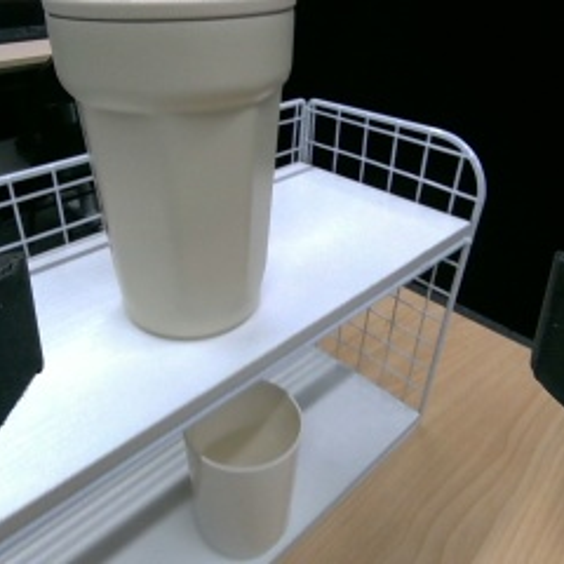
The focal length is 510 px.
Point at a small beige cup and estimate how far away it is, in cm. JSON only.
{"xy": [243, 440], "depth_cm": 35.2}
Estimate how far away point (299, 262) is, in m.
0.291
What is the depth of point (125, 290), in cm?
23.2
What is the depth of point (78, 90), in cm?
17.6
